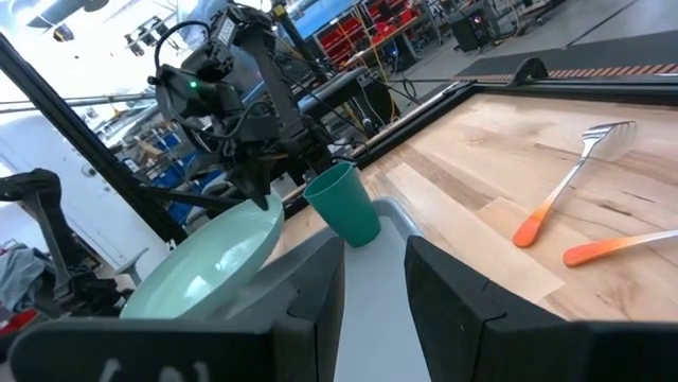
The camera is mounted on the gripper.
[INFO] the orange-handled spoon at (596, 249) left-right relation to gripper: right
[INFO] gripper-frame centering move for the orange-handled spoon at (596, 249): right 191 millimeters, down 81 millimeters
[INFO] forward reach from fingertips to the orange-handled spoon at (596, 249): 141 millimeters
